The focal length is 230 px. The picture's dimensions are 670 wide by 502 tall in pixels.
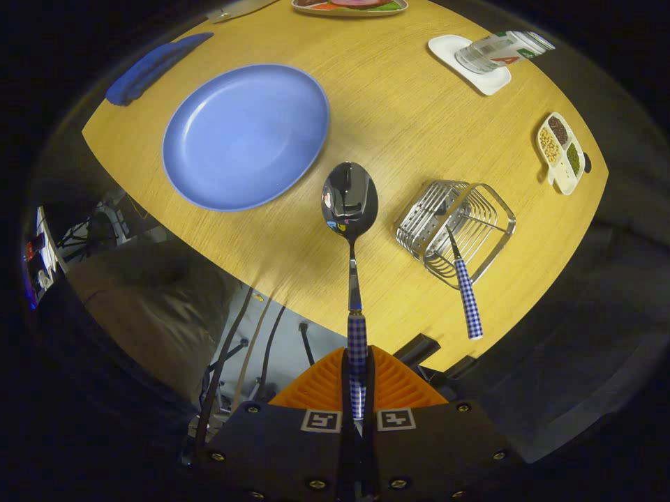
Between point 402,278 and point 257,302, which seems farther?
point 257,302

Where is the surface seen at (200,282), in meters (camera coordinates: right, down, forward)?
(-0.286, 0.072, 0.421)

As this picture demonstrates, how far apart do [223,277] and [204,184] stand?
34.6 centimetres

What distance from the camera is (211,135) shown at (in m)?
0.21

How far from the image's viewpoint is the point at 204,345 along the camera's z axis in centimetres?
32.4

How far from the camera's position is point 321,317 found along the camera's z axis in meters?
0.32

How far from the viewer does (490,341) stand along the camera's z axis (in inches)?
14.90

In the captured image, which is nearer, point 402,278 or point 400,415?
point 400,415

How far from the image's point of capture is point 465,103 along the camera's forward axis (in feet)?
0.69

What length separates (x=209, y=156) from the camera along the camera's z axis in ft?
0.73

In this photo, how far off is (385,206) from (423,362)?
372mm

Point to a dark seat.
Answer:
[152,307]

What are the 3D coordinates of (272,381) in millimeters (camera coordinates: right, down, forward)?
(-505, 1109, 1421)

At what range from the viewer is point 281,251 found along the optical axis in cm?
28.1

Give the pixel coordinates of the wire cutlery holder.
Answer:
[456, 230]

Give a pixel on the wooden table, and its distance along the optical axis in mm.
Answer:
[396, 118], 223 mm

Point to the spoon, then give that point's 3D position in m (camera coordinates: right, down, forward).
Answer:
[350, 209], at (0.011, -0.034, 0.161)

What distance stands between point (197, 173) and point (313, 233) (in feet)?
0.57

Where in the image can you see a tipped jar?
[497,54]

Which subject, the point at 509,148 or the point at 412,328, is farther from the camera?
the point at 412,328

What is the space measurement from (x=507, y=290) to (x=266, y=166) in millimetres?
443

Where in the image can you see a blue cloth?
[152, 67]

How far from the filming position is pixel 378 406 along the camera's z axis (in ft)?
0.23
